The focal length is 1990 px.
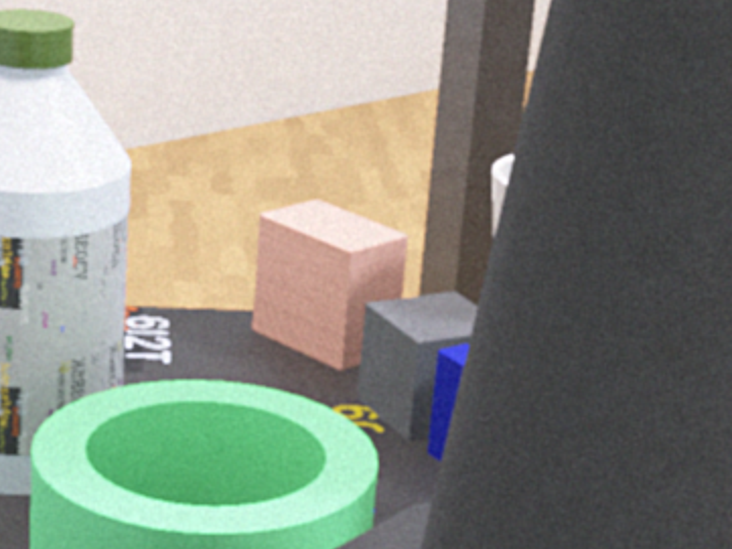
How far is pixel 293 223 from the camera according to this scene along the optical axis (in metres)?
0.83

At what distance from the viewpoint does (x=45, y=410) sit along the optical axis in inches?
27.04

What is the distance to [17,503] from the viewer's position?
2.264 feet

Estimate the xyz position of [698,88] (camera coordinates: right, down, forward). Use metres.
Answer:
(0.034, -0.019, 0.203)

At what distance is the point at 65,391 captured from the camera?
688 millimetres

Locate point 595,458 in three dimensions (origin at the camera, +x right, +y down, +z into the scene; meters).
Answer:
(0.025, 0.020, 0.216)

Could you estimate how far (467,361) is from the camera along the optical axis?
24.1cm

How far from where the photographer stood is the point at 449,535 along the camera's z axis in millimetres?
235

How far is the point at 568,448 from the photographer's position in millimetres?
218

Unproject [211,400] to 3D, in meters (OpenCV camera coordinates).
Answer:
(-0.052, 0.042, 0.667)

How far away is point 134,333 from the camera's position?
0.84m

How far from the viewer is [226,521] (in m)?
0.59
